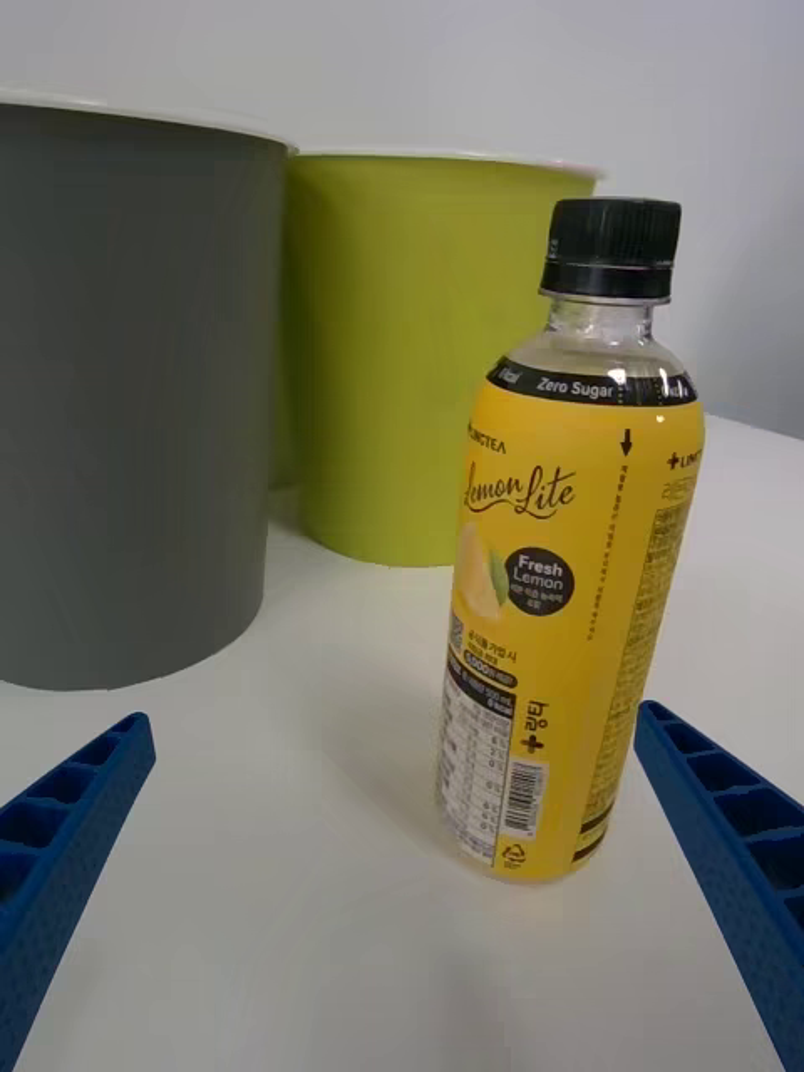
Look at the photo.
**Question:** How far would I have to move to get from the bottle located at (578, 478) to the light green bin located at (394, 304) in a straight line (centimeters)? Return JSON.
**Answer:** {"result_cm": 21.8}

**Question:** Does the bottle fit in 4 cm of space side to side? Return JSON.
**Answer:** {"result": false}

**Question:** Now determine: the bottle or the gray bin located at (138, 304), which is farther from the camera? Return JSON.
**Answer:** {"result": "gray bin"}

